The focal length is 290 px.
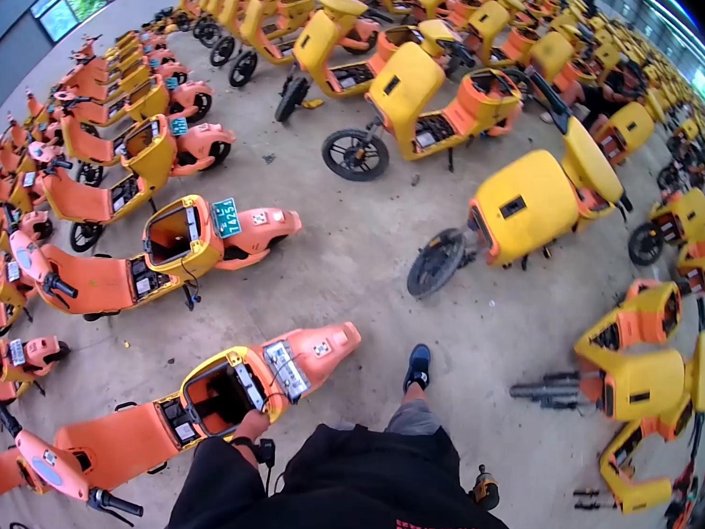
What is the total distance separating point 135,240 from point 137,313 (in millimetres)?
554

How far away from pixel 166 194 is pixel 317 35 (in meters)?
1.368

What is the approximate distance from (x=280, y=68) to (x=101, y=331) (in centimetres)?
241.2

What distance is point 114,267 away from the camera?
113.0 cm

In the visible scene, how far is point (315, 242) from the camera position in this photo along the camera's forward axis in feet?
4.971

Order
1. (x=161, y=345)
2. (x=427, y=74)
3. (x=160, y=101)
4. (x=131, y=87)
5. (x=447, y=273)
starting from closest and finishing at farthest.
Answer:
(x=427, y=74) < (x=447, y=273) < (x=161, y=345) < (x=160, y=101) < (x=131, y=87)

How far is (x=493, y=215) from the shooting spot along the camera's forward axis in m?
0.896

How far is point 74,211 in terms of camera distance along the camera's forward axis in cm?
120.8

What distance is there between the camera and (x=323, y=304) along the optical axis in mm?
1414

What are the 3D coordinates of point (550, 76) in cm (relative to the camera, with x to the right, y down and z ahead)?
(129.7, -120.3, 124.1)

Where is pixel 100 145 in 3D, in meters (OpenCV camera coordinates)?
(-1.902, -0.955, 1.456)

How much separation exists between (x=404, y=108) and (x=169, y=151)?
47.96 inches

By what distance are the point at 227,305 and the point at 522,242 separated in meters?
1.359

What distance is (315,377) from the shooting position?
984 millimetres

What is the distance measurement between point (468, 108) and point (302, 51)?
0.943 meters

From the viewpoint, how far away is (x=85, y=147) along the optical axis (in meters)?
1.387

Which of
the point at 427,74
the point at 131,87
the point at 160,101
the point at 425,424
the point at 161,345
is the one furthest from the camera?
the point at 131,87

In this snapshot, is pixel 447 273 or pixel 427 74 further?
pixel 447 273

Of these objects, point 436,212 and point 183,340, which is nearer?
point 183,340

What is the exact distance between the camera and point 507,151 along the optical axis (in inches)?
63.91

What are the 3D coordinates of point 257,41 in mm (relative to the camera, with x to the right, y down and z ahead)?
(-644, -1638, 1567)

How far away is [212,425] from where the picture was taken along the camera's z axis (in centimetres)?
78.1

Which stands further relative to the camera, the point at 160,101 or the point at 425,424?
the point at 160,101
